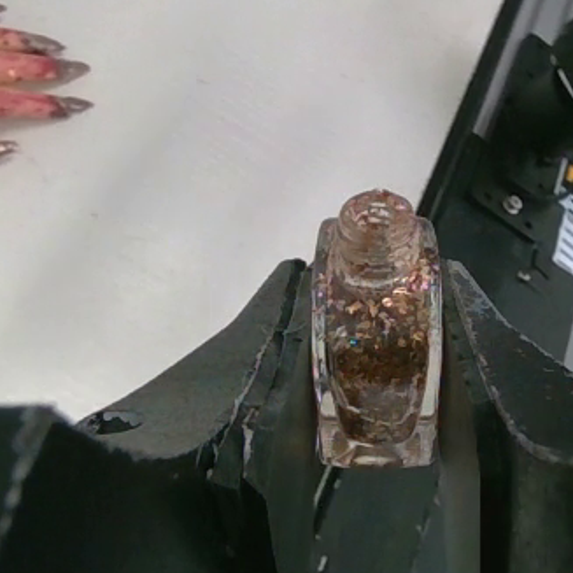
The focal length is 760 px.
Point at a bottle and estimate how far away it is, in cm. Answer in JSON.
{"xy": [375, 270], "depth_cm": 11.9}
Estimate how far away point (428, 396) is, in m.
0.121
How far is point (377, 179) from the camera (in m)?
0.531
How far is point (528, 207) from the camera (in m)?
0.587
